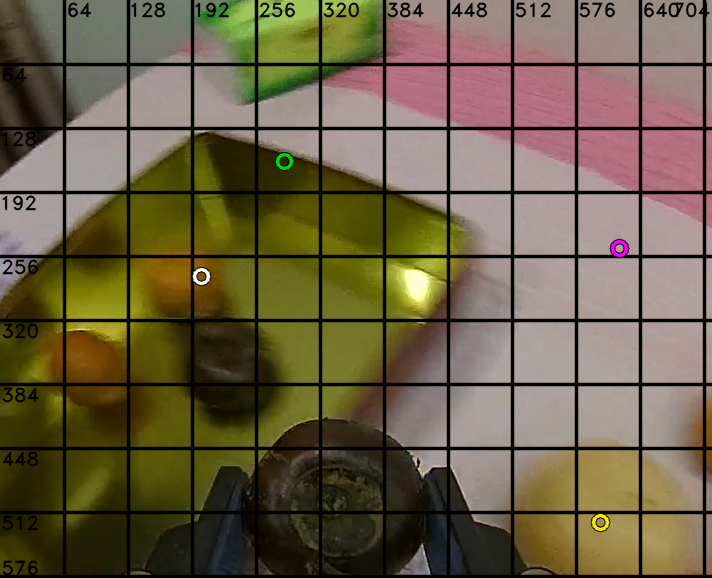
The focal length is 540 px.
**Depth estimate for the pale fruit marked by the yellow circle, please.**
5.4in

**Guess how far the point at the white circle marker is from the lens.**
9.5in

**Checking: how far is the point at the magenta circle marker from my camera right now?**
10.5in

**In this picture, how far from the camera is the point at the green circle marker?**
10.4in

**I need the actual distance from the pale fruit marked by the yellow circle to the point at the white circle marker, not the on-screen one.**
7.7in

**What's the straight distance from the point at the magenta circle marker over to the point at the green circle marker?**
7.3in

